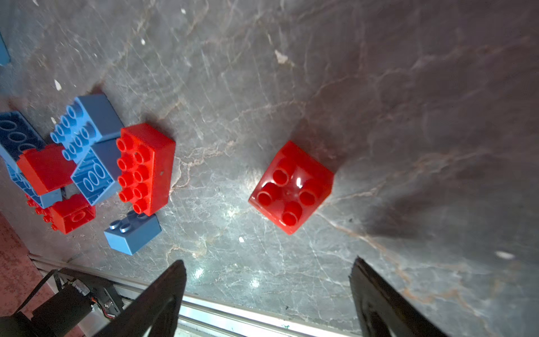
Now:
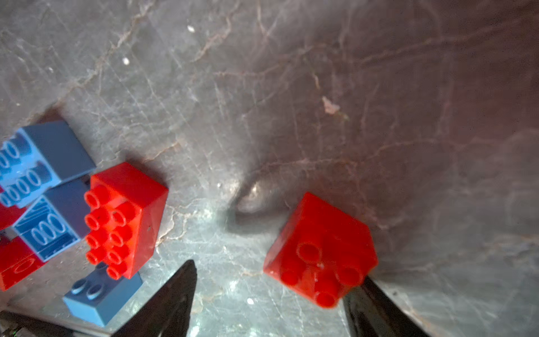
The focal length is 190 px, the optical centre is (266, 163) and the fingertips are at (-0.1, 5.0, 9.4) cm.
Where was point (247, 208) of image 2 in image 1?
[231, 152]
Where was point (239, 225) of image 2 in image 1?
[227, 168]
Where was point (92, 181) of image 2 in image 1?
[121, 132]
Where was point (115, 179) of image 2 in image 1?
[136, 130]
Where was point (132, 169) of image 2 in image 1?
[149, 127]
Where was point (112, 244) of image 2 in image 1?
[136, 182]
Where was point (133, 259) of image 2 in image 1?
[150, 197]
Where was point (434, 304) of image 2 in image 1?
[383, 227]
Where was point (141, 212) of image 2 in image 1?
[154, 154]
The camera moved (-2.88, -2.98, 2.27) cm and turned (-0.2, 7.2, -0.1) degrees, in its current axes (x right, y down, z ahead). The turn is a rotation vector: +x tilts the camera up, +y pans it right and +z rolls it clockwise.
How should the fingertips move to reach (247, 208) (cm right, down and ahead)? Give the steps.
In image 1: (231, 152)
Lens distortion: small
Corrected for the turn = (231, 152) rotated by (0.2, -7.2, 0.1) degrees = (206, 151)
Disparity in y = 151 - 208 = -57 px
Pixels from centre = 151 - 163 = -12 px
Depth = (focal length × move down - pixels from centre × move ahead) / disparity = (190 × (-2.98) - (-12) × 2.27) / (-57) = (-566.2 - (-27.24)) / (-57) = -538.96 / (-57) = 9.5 cm
Right of the camera = (x - centre x) × depth / focal length = (247 - 266) × 9.5 / 190 = -0.9 cm
Down from the camera = (y - centre y) × depth / focal length = (208 - 163) × 9.5 / 190 = 2.2 cm
Offset = (right, down, depth) - fingertips = (-0.9, 2.2, 9.5) - (-0.1, 5.0, 9.4) = (-0.8, -2.8, 0.1) cm
Between the fingers? no
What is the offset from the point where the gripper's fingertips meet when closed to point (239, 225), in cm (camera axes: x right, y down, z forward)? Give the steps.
In image 1: (227, 168)
Lens distortion: small
Corrected for the turn = (227, 168) rotated by (0.2, -7.2, 0.1) degrees = (201, 167)
Disparity in y = 167 - 225 = -58 px
Pixels from centre = 167 - 163 = 4 px
Depth = (focal length × move down - pixels from centre × move ahead) / disparity = (190 × (-2.98) - 4 × 2.27) / (-58) = (-566.2 - 9.08) / (-58) = -575.28 / (-58) = 9.9 cm
Right of the camera ≈ -1.4 cm
Down from the camera ≈ 3.0 cm
Offset = (right, down, depth) - fingertips = (-1.4, 3.0, 9.9) - (-0.1, 5.0, 9.4) = (-1.3, -2.0, 0.5) cm
Between the fingers? maybe
